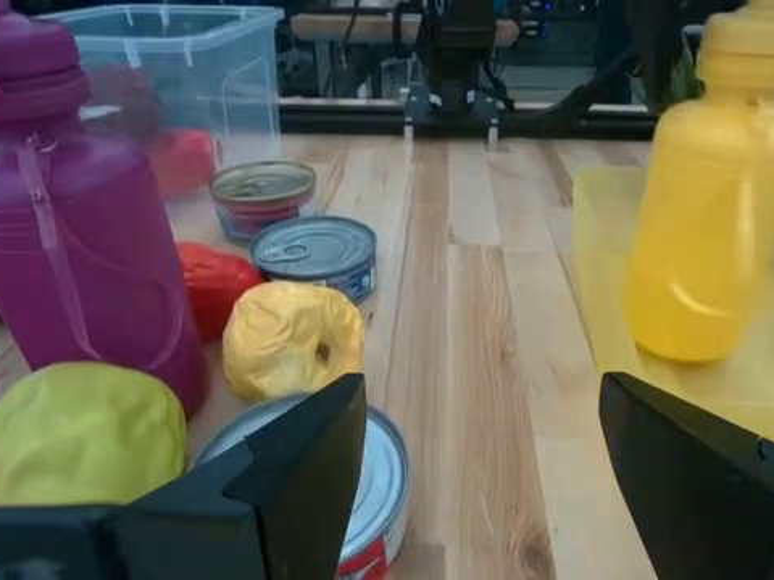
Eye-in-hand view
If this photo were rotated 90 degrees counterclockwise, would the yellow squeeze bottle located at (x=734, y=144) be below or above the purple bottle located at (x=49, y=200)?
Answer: Above.
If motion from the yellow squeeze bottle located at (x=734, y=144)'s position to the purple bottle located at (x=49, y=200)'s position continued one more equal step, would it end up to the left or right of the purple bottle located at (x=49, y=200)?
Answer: Left.
